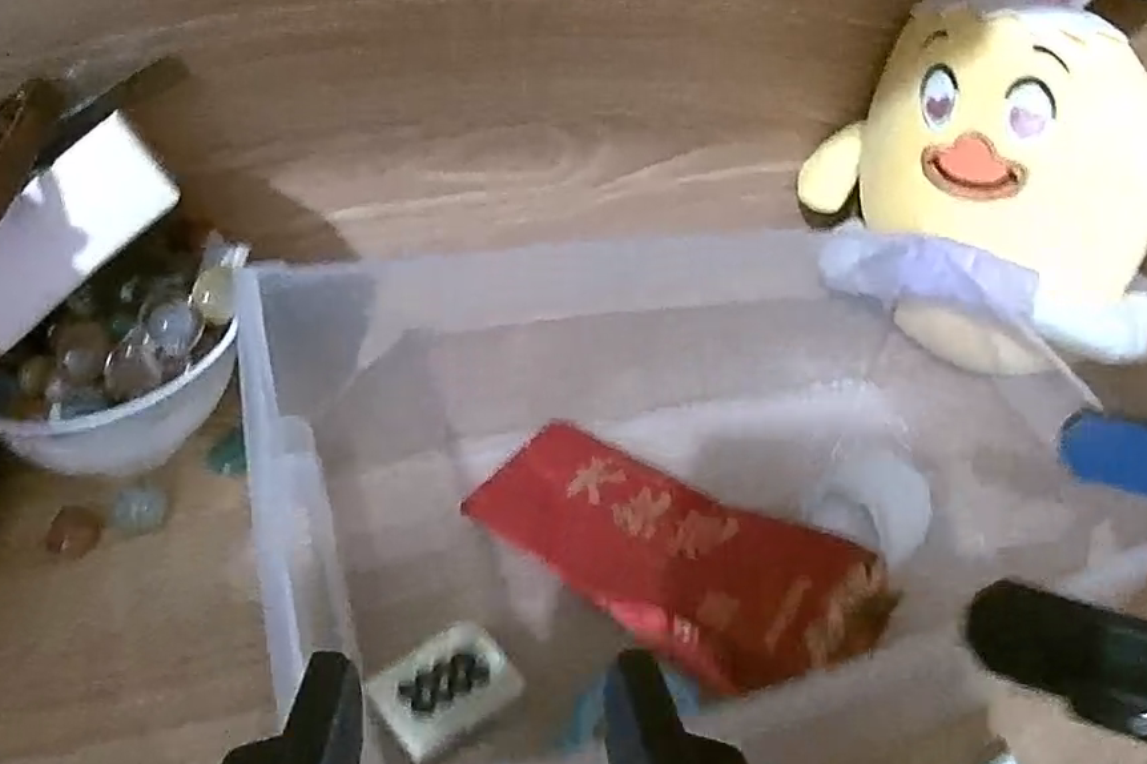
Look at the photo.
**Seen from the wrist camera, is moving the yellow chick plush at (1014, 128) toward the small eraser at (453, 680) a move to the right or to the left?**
Left

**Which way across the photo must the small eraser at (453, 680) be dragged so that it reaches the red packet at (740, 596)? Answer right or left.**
Right

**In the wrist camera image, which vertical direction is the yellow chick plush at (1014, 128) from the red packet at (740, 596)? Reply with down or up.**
Up

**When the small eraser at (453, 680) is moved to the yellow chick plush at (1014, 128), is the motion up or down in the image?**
Up

